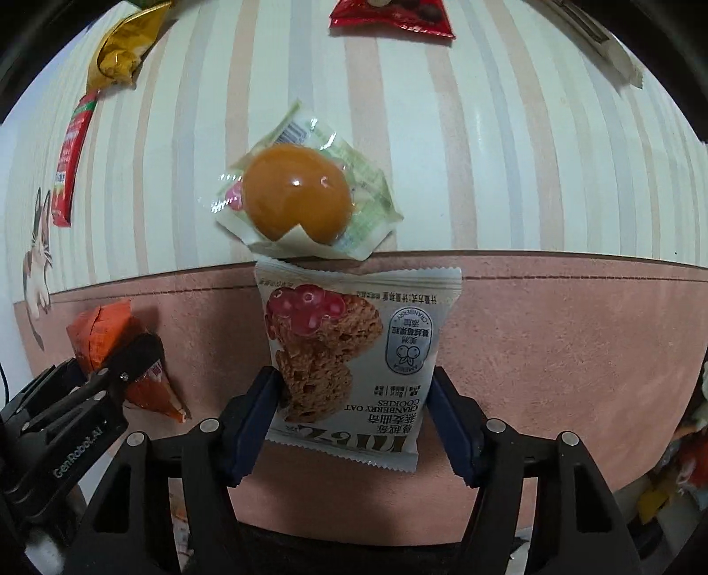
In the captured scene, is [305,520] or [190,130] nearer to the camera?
[190,130]

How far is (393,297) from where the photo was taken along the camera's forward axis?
91 mm

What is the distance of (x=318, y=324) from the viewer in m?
0.093

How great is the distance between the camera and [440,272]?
0.291 ft

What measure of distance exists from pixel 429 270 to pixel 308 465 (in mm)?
120

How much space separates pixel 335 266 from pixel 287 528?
20.6cm

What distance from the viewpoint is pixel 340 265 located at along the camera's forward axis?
0.103 meters

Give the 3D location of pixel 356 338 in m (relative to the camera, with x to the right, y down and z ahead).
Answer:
(0.002, 0.013, 0.093)

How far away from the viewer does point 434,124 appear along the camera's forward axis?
0.277 feet

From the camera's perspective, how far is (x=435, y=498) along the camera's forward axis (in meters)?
0.127

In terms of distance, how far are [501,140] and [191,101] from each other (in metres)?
0.146

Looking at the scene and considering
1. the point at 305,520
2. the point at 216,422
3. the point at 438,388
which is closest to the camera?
the point at 216,422

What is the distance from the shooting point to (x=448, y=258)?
0.096 metres

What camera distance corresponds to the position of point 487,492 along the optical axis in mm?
44

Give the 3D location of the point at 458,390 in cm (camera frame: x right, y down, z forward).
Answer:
(4.6, 3.9, 10.8)

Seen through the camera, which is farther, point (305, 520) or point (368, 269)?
point (305, 520)

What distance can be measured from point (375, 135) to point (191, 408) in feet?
0.553

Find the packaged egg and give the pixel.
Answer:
(296, 199)
